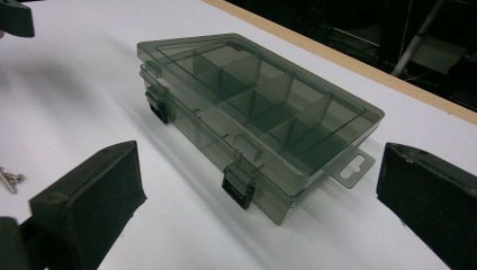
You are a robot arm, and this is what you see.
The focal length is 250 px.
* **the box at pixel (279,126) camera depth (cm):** 19
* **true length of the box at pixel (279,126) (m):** 0.21
